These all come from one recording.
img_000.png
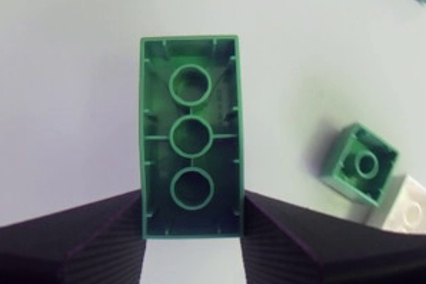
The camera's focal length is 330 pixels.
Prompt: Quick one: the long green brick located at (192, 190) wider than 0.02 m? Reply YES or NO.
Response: YES

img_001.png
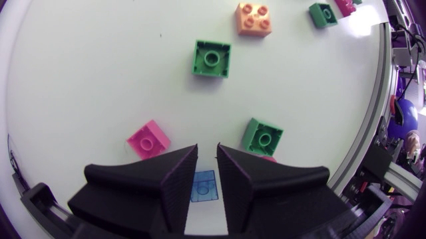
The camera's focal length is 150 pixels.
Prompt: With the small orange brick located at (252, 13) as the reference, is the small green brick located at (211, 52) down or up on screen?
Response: Down

